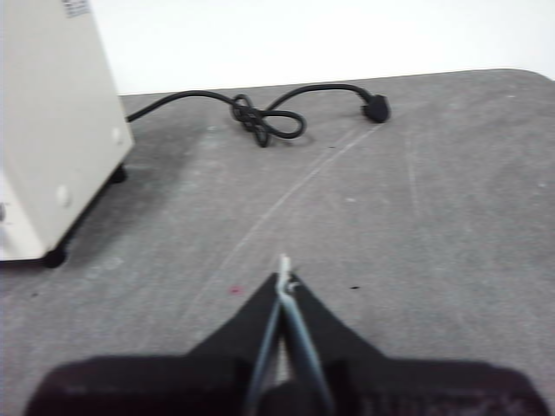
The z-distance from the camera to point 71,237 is 36.7 cm.
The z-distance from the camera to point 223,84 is 72.1 cm.
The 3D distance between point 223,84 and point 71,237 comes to 44.4 cm.
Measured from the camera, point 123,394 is 5.2 cm away.
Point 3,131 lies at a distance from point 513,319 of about 35.3 cm.
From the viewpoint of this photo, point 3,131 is 25.6 cm away.
